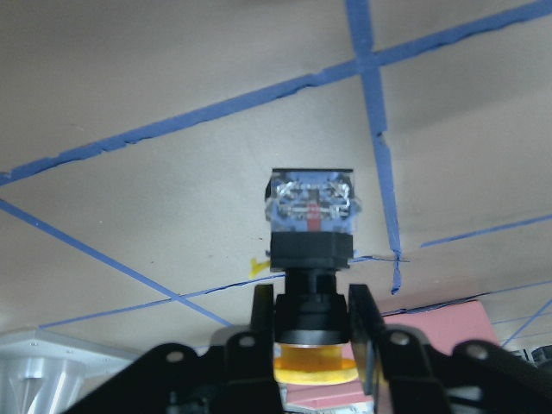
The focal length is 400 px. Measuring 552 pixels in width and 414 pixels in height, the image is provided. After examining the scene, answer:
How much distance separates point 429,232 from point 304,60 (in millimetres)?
238

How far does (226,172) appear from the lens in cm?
25.6

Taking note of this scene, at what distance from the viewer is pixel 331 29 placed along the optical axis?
0.575ft

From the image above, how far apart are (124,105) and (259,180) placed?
98 mm

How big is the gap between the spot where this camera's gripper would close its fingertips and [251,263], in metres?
0.228

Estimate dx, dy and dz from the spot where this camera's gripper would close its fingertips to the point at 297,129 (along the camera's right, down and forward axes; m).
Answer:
(-0.003, -0.082, 0.069)

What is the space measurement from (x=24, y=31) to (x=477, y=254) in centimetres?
42.7

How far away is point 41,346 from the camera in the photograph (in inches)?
19.88

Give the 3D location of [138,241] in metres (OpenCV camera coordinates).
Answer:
(-0.115, 0.029, 0.322)

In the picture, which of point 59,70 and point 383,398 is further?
point 59,70

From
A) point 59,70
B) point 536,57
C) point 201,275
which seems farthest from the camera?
point 201,275

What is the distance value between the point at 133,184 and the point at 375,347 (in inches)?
7.65

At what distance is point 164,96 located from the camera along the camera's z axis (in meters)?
0.196

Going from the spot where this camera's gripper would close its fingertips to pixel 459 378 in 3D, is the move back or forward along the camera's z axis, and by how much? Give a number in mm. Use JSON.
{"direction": "back", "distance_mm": 59}

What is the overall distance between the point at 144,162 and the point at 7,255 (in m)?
0.170

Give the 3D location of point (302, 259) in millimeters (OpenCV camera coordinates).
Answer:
(7, 20, 149)

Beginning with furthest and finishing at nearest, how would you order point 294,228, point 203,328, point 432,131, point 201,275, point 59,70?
1. point 203,328
2. point 201,275
3. point 432,131
4. point 59,70
5. point 294,228

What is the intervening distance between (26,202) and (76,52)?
13.3 centimetres

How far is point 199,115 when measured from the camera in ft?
0.689

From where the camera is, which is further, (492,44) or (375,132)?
(375,132)

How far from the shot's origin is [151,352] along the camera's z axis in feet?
0.349

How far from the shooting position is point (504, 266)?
0.476 metres

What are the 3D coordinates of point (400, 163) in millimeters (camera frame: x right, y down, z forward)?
(78, -28, 269)

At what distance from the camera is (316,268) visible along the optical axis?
0.150 metres

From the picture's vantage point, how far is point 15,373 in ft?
1.754

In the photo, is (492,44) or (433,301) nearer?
(492,44)

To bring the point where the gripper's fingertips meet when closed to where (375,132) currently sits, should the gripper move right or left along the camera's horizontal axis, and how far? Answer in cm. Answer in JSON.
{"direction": "right", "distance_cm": 4.3}
